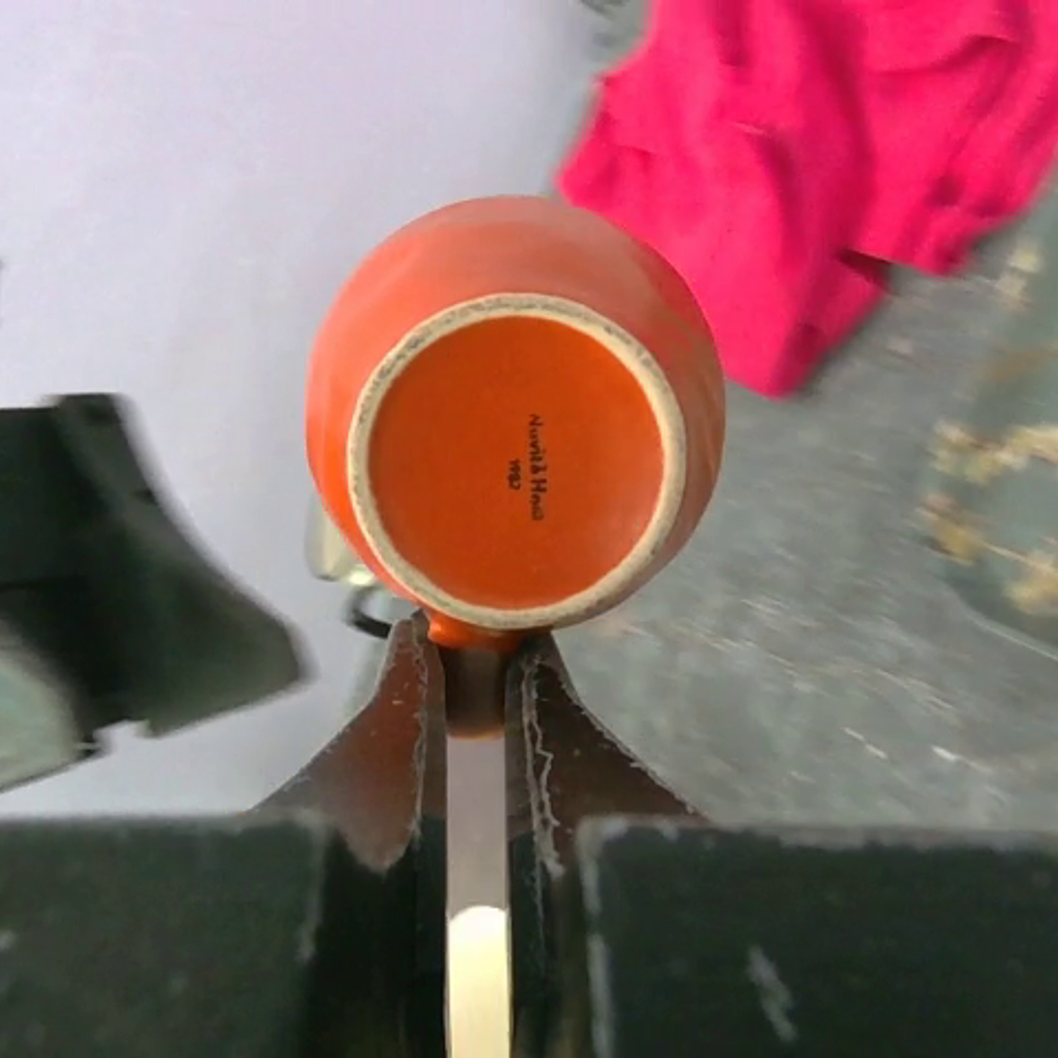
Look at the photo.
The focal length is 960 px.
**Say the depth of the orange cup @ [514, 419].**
10.2 cm

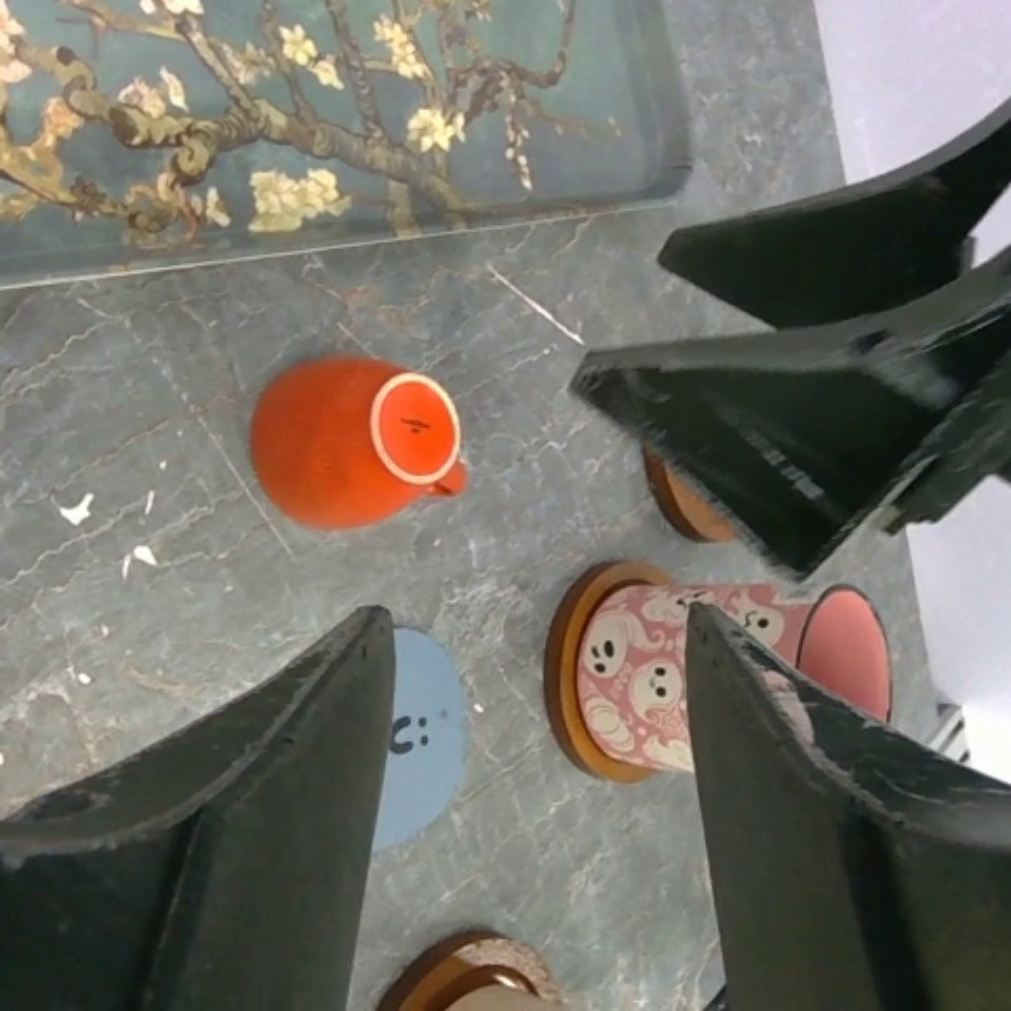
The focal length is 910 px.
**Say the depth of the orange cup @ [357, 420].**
30.0 cm

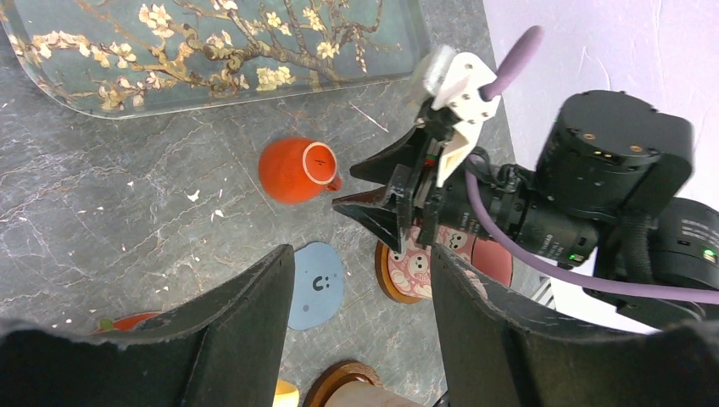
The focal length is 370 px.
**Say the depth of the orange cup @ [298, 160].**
31.7 cm

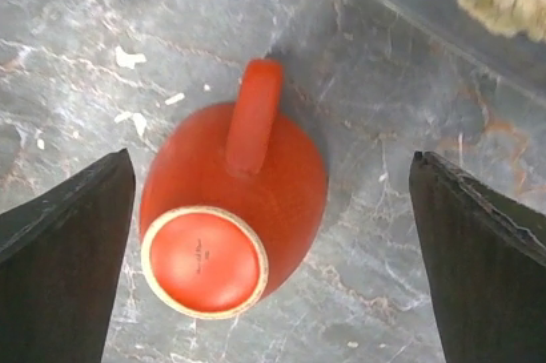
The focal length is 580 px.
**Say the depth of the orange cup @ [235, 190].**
16.5 cm

